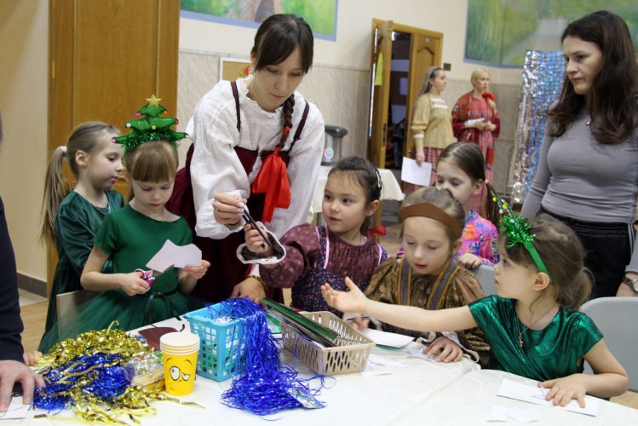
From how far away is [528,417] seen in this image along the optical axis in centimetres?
136

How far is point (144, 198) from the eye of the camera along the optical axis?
2.02 metres

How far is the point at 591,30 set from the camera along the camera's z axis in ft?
6.94

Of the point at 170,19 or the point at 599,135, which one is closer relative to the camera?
the point at 599,135

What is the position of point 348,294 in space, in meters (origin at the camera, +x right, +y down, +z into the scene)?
(0.08, 0.21, 1.63)

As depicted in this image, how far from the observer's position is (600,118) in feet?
7.05

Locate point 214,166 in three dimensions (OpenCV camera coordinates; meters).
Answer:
(-0.33, -0.15, 2.00)

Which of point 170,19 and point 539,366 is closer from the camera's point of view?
point 539,366

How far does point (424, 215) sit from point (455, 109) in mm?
6130

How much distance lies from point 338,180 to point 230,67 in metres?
3.66

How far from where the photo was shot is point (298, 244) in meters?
2.01

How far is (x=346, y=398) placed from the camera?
1.39m

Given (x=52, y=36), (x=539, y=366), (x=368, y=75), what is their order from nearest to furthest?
1. (x=539, y=366)
2. (x=52, y=36)
3. (x=368, y=75)

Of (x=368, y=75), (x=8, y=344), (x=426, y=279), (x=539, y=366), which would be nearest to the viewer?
(x=8, y=344)

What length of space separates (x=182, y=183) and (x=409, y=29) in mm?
6090

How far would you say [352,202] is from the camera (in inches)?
81.0

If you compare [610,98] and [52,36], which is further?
[52,36]

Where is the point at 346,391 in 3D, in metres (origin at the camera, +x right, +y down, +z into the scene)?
(0.06, 0.40, 1.42)

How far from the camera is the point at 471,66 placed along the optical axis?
9.48 meters

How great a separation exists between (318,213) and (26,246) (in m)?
2.28

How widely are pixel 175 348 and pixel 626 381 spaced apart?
3.64ft

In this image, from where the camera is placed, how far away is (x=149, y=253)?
6.61 ft

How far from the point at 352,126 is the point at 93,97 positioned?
12.2 feet
